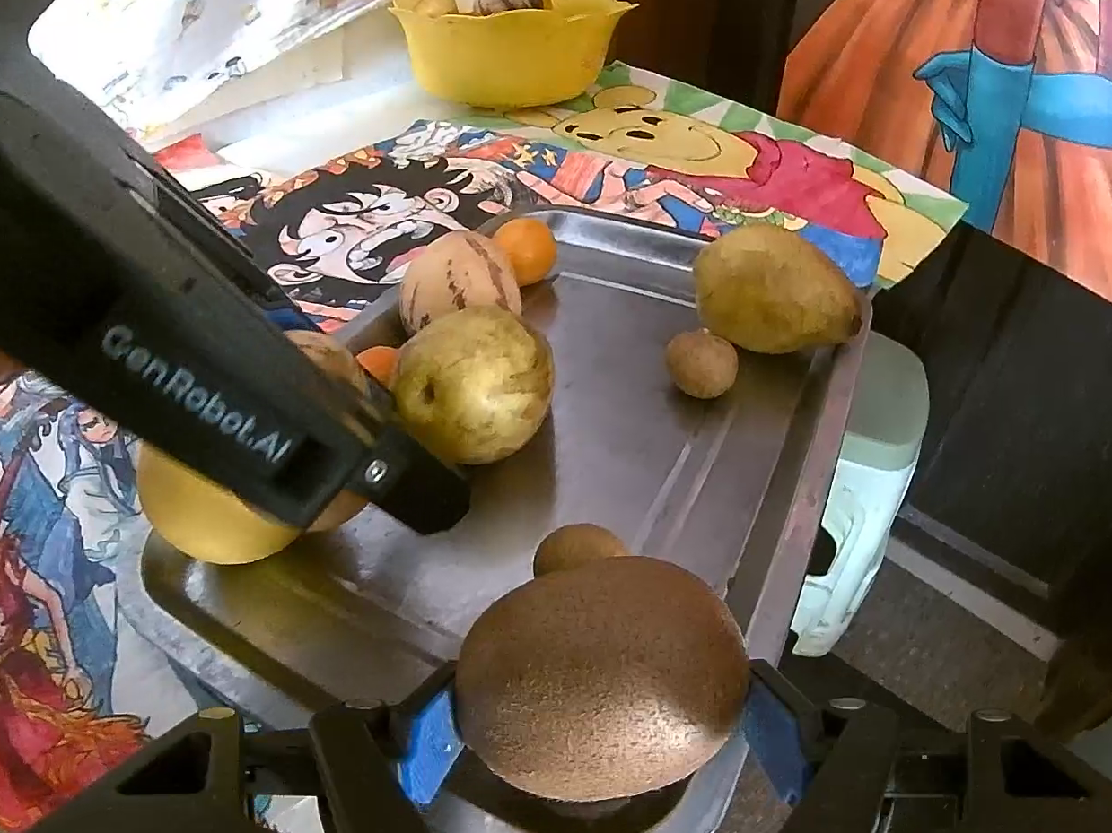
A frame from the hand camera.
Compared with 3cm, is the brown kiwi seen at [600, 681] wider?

yes

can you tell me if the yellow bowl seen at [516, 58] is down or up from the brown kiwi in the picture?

up

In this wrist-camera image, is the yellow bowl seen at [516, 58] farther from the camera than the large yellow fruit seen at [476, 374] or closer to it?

farther

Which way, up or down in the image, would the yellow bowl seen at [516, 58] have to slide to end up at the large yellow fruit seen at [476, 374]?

down

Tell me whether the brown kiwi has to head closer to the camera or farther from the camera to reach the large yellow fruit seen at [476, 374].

farther

